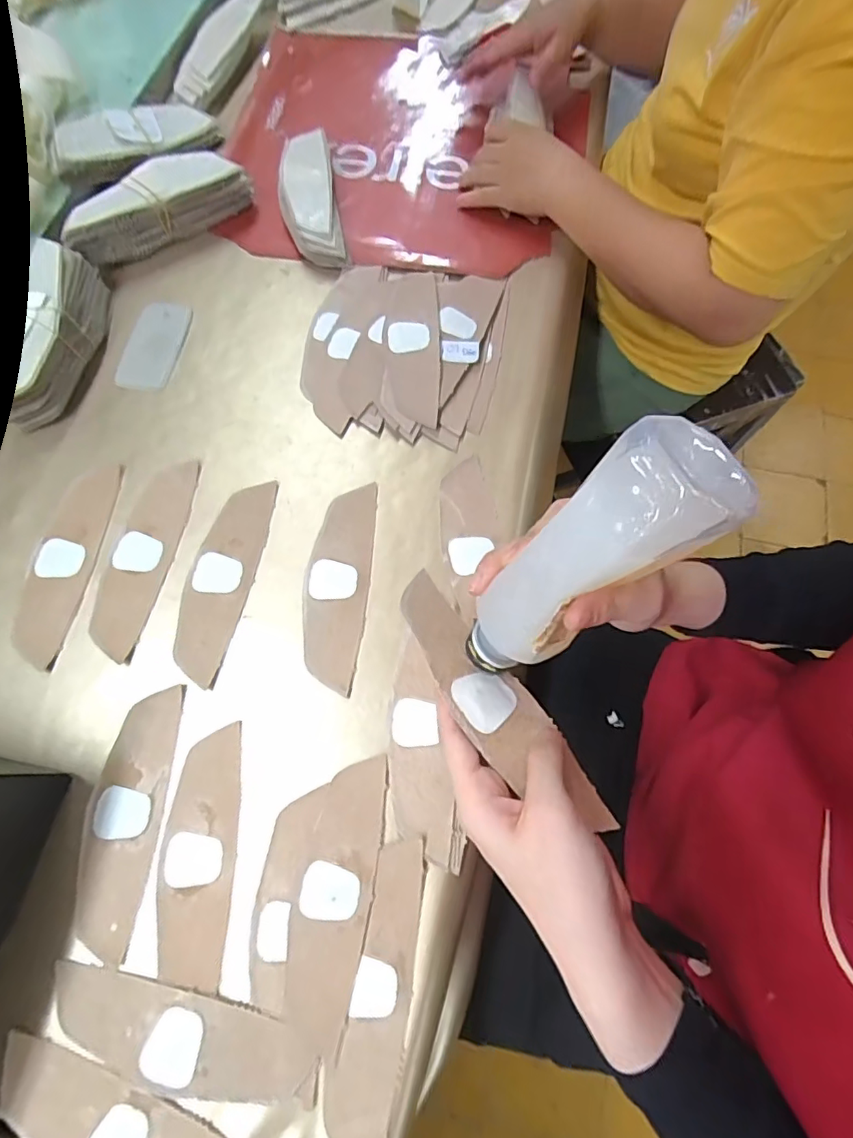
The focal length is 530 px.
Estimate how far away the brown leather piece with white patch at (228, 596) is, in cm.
43.9
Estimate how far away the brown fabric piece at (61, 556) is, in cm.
44.3
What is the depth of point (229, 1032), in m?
0.33
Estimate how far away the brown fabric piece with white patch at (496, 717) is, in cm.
30.2
